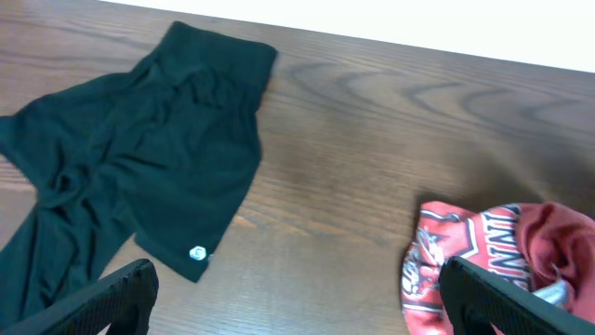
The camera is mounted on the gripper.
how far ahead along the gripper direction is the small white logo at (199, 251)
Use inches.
8.9 in
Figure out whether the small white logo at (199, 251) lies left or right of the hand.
left
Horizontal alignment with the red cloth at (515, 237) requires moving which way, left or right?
right
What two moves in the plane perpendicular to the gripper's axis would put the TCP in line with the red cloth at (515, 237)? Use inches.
right by 9.4 in, down by 5.7 in
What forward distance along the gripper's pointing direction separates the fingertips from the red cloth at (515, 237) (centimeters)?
19.4 cm
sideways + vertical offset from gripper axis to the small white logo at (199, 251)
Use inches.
left by 5.0 in, down by 7.6 in
